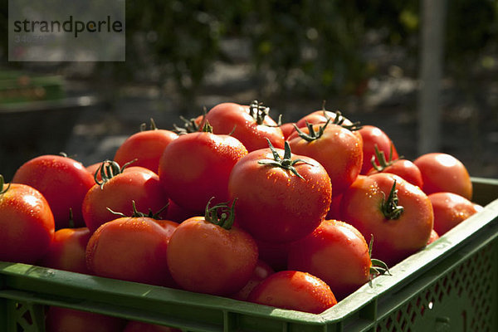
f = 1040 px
> Depth reading at the tomato near [280, 194] (inches)? Leave out the unit.
30.2
> Estimate, in the real 3D scene, the distance from the tomato stem near [283, 161] to the green calyx on tomato near [140, 213]. Use inches. Leave out the unit.
4.8
> How much distance separates the camera from pixel [270, 285] (inches)? Leave out the unit.
29.3
> Check whether pixel [72, 223] lies at a greater depth than pixel [210, 264].
yep
> What depth does the camera see the tomato stem near [283, 161] at (inches)? Leave out the unit.
30.4
> What distance is there between the tomato near [280, 194] and pixel [270, 285] (inches)? Leave out the unit.
2.7
> How much distance separates the camera from the green calyx on tomato near [140, 213] (inches)? Leave out the unit.
31.9
> Is pixel [204, 172] less than 13 inches from the camera?
nope
